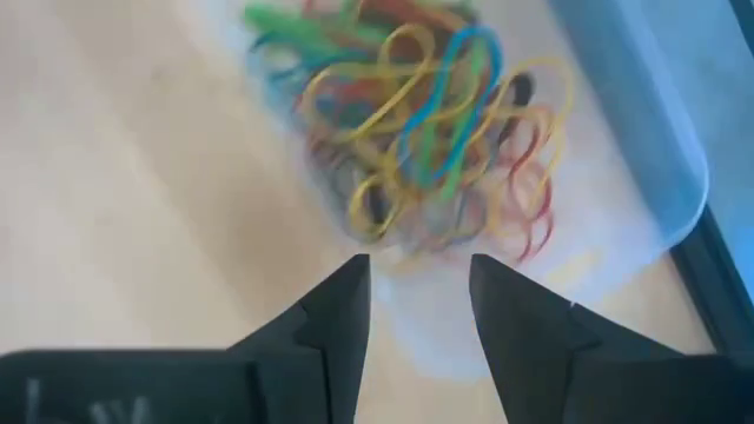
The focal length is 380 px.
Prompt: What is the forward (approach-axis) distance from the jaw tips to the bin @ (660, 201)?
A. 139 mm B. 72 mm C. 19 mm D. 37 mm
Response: A

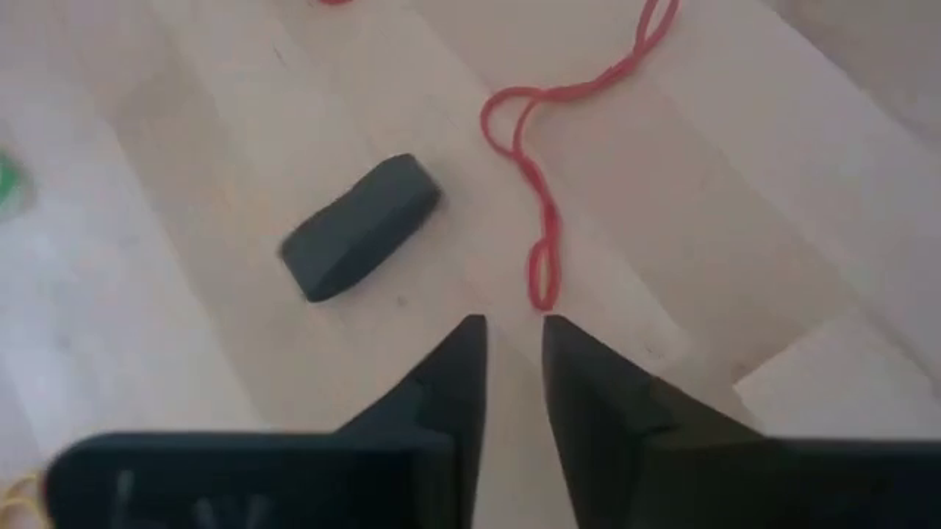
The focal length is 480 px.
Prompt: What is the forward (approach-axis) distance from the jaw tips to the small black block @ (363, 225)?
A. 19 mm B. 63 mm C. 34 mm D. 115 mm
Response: B

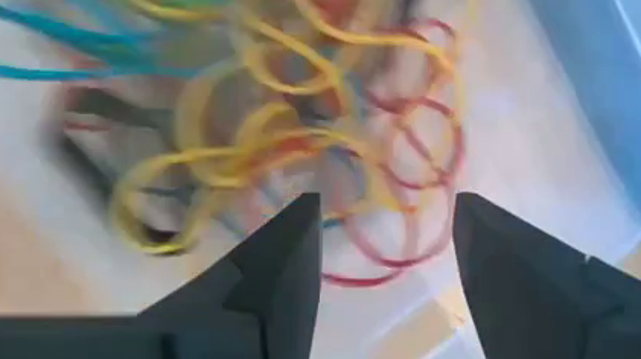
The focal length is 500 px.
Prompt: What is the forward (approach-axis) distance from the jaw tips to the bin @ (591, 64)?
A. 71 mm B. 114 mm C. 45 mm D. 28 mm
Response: B

